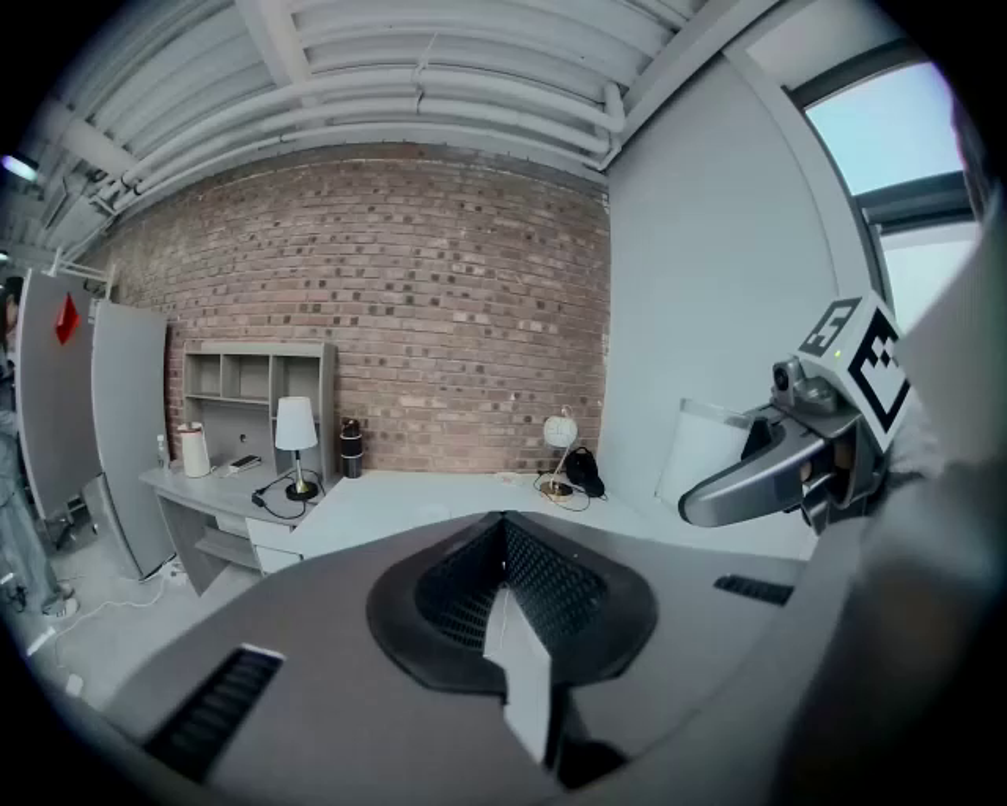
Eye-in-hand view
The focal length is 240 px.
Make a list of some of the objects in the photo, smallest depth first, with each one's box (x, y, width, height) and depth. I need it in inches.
1. white table lamp: [275, 397, 43, 104], 26.4 in
2. round white desk lamp: [541, 406, 36, 95], 34.8 in
3. black bottle: [340, 419, 23, 60], 35.2 in
4. black bag: [565, 447, 41, 50], 43.5 in

